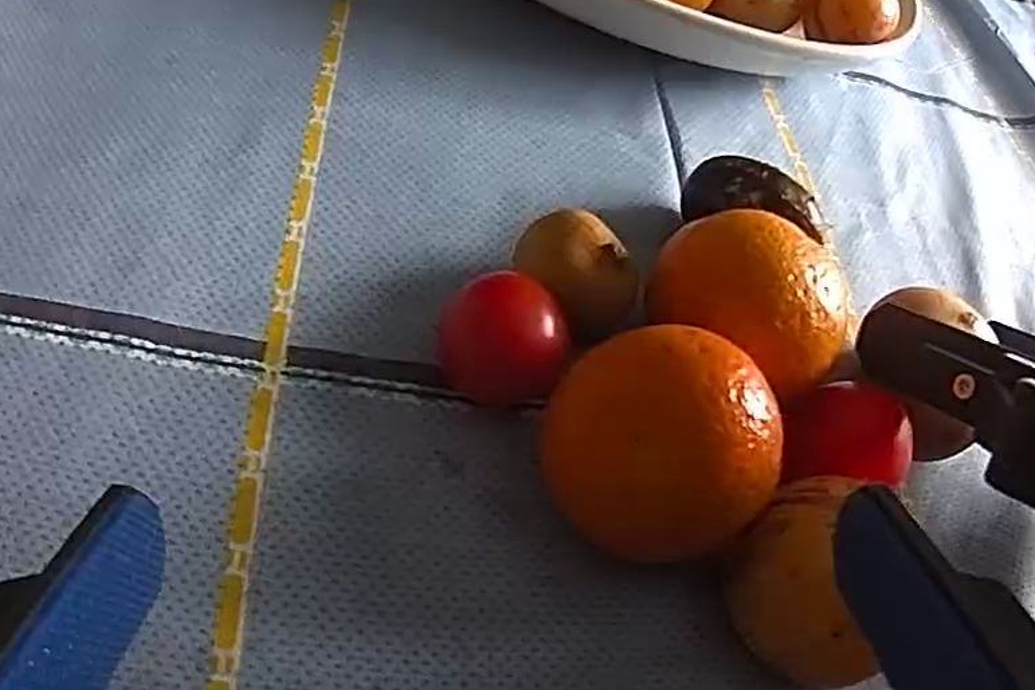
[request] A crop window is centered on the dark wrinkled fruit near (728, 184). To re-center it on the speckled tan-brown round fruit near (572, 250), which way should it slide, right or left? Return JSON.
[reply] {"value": "left"}
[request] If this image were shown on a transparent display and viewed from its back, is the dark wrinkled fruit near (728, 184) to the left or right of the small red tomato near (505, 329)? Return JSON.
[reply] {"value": "left"}
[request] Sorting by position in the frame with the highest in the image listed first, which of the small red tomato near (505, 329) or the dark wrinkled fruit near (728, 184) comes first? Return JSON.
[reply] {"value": "the dark wrinkled fruit"}
